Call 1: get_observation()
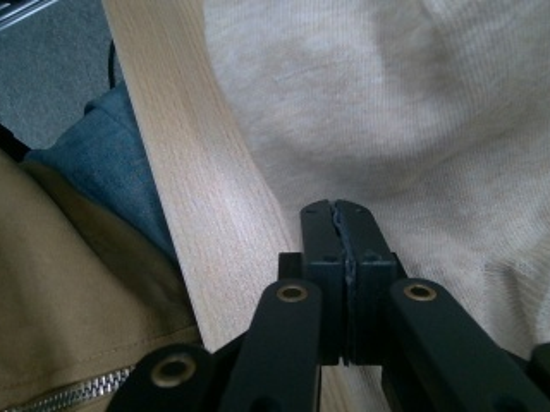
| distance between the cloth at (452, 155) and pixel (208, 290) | 85 millimetres |
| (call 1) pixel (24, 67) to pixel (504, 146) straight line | 1328 millimetres |
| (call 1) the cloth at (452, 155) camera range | 100 millimetres |
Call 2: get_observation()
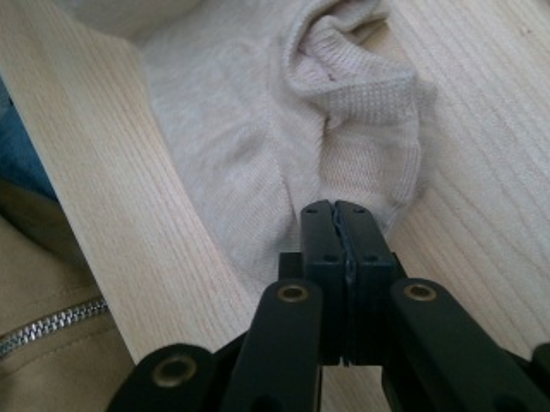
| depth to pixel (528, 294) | 98 millimetres |
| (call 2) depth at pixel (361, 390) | 105 millimetres |
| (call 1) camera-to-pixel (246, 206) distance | 126 millimetres |
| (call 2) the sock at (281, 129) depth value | 108 millimetres |
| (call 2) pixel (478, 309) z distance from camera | 100 millimetres |
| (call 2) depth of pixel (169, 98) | 138 millimetres |
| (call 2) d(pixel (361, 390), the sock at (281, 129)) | 79 millimetres |
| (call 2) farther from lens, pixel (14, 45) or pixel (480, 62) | pixel (14, 45) |
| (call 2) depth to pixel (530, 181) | 101 millimetres |
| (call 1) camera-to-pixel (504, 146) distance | 98 millimetres |
